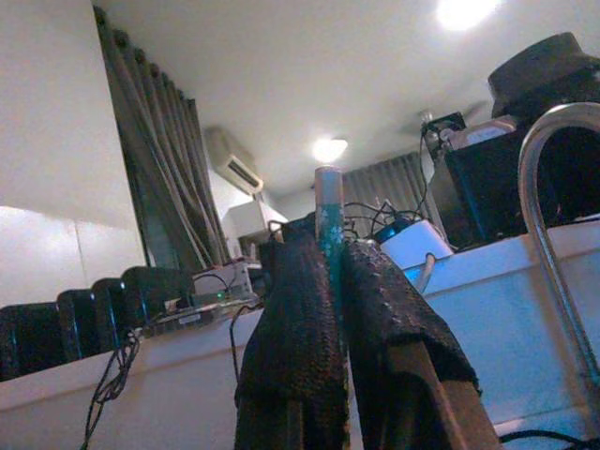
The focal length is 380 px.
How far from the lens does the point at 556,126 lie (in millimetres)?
307

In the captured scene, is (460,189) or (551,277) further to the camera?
(460,189)

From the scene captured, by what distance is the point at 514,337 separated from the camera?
413 mm

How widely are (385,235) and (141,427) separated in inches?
15.29

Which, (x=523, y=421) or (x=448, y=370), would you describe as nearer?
(x=448, y=370)

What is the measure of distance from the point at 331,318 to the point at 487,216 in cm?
51.7

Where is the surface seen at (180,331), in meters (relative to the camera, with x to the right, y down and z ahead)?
(-0.150, 0.133, 0.468)

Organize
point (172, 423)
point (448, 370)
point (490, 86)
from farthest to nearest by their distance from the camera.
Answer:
point (490, 86) → point (172, 423) → point (448, 370)

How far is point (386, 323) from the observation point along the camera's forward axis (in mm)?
63

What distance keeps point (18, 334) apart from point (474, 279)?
25.61 inches

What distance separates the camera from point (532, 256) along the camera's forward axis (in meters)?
0.397

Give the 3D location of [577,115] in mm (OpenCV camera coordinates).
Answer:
(205, -80, 279)

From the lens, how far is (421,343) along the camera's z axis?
61 mm

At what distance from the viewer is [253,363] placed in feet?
0.201

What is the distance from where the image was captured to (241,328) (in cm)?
46.1

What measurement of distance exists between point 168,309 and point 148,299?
0.052 meters

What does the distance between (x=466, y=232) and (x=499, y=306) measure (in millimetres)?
153

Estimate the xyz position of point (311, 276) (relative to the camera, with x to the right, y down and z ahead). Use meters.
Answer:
(0.002, 0.010, 0.075)

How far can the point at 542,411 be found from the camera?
40.4 cm

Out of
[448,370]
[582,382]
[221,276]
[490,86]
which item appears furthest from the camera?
[221,276]

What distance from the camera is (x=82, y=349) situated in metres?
0.569

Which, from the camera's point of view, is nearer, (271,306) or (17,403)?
(271,306)

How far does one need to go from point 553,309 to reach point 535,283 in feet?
0.106
